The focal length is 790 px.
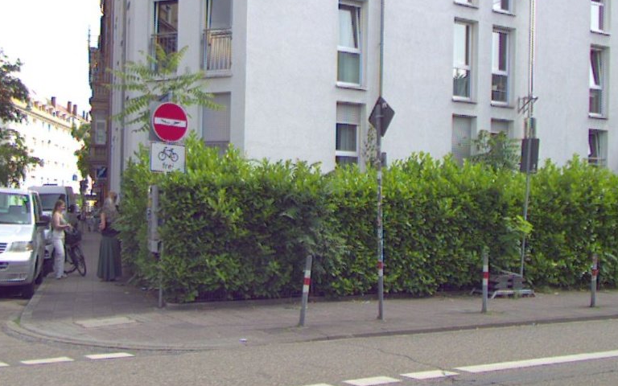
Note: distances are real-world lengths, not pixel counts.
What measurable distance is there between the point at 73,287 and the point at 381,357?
7179 millimetres

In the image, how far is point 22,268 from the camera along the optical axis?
43.3 feet

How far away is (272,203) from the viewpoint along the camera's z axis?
1258 centimetres

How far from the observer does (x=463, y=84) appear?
24293mm

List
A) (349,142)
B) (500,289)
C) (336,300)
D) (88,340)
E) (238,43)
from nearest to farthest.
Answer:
(88,340)
(336,300)
(500,289)
(238,43)
(349,142)

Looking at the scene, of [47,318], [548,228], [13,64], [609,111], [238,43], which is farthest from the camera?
[13,64]

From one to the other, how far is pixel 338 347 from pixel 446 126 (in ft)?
51.8

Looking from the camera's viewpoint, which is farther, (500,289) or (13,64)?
(13,64)

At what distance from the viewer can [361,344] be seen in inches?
349

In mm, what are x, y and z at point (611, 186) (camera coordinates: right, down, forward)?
(6520, -124, 18332)

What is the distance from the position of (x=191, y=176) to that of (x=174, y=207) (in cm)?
51

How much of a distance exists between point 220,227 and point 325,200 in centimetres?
194

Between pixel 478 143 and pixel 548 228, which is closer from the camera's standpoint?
pixel 548 228

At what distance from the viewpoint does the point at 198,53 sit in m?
19.8

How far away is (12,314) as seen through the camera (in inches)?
413

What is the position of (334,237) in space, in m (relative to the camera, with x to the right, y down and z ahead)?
(0.39, 0.72, 13.25)

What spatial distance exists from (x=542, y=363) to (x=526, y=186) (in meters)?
9.02

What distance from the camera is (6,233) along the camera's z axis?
43.0ft

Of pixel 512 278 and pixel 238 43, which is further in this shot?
pixel 238 43

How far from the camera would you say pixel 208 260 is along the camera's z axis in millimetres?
11806

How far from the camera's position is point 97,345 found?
838 cm

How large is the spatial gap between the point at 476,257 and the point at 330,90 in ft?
23.7

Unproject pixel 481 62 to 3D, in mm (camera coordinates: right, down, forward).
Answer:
(5011, -3711, 24409)
